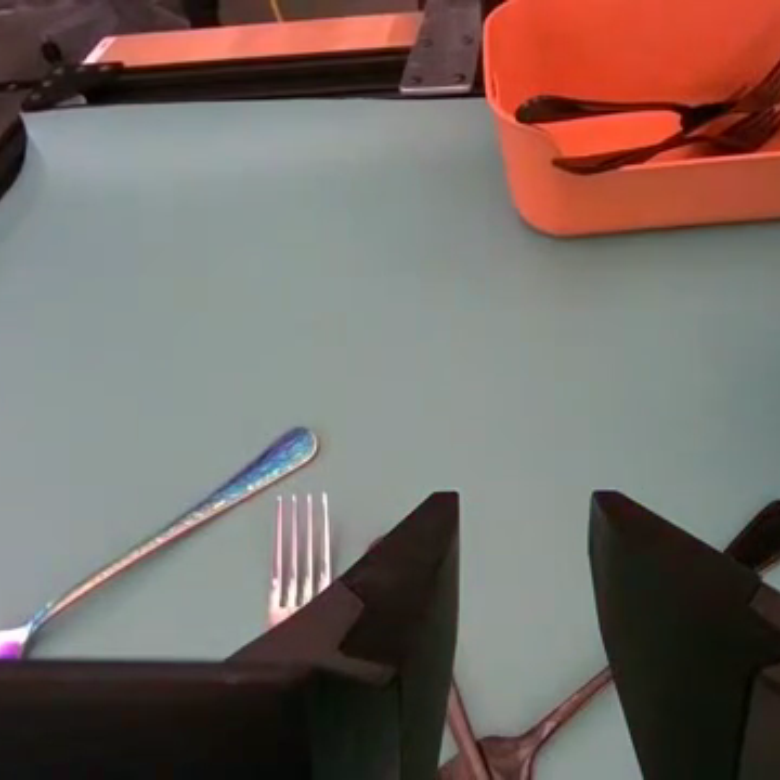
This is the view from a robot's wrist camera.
[request] Want to know: the dark utensil at (776,531) or the dark fork at (757,128), nearer the gripper tips?
[reply] The dark utensil.
[request] Up or down, in the image from the gripper's camera, to point the fingers at the silver fork at (300,549)?
[reply] Down.
[request] Left or right of the gripper: the silver fork at (300,549)?
[reply] Left.
